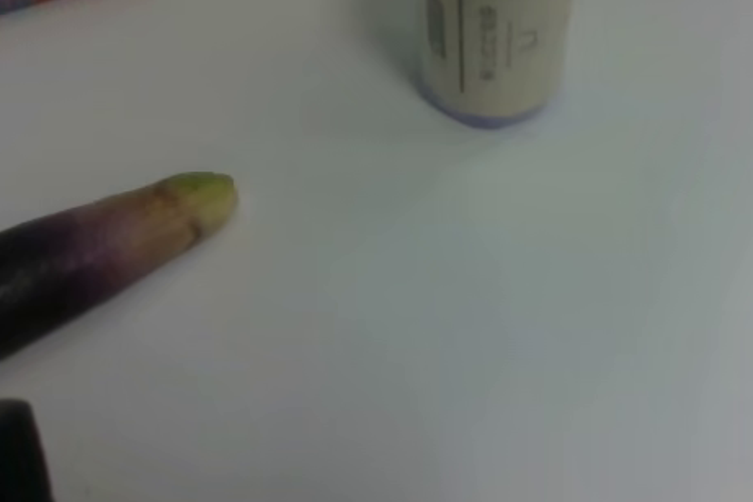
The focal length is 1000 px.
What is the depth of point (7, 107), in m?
0.454
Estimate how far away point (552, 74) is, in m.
0.440
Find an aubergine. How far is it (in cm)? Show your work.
Position in the image: (59, 264)
Edges: (74, 208), (121, 290)
Size in the image = √((121 − 74)² + (290 − 208)²) = 95 px
Physical size ≈ 3.6 cm
Distance from the camera = focal length × physical size ÷ size in the image = 1000 × 3.6 ÷ 95 = 37.9 cm
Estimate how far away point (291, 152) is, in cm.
44.6
